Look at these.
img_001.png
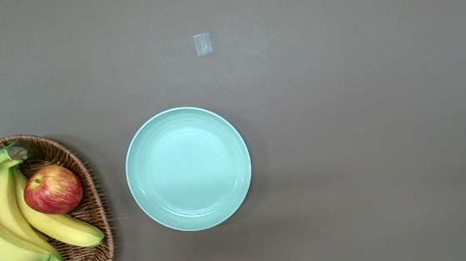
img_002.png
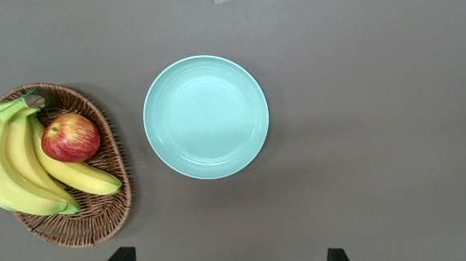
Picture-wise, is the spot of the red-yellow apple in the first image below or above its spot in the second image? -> below
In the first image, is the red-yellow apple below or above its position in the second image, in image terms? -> below
